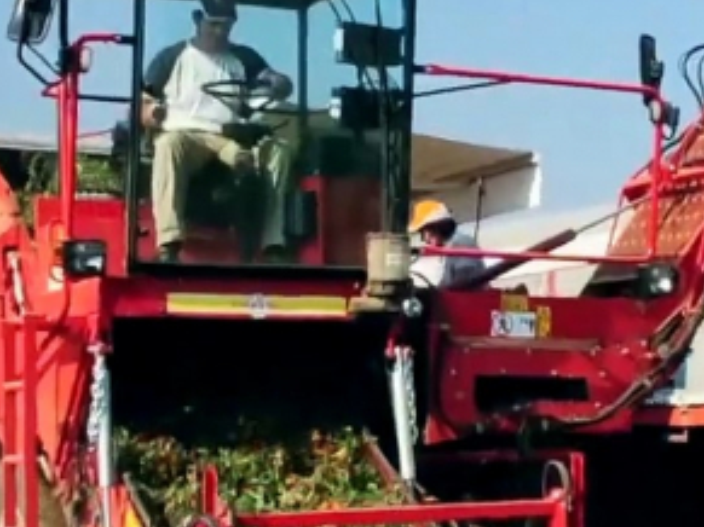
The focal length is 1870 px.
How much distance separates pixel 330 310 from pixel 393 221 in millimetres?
509

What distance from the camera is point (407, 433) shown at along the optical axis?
7653mm

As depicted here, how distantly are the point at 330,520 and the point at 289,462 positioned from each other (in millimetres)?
1386

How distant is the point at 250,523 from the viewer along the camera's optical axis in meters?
6.21

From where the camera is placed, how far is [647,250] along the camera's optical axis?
9435 mm

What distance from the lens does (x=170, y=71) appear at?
299 inches

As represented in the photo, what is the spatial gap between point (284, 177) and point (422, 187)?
3.81 m

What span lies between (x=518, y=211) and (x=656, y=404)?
1.63 m

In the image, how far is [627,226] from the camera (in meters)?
10.1

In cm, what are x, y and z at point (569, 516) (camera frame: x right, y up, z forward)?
(82, -95, 696)

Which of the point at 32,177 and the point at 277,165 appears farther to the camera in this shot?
the point at 32,177

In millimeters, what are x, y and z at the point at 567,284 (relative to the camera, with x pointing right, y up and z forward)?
(1351, -128, 11659)

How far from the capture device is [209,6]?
7.63m

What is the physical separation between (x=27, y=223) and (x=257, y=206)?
4.36ft

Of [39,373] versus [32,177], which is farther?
[32,177]

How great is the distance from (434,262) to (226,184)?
1.97 metres

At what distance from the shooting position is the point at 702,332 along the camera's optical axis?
35.1ft

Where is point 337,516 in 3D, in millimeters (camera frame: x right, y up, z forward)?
(-50, -861, 6344)

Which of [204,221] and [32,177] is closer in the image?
[204,221]

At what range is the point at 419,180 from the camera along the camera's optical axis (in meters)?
11.5

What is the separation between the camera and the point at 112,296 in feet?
24.1
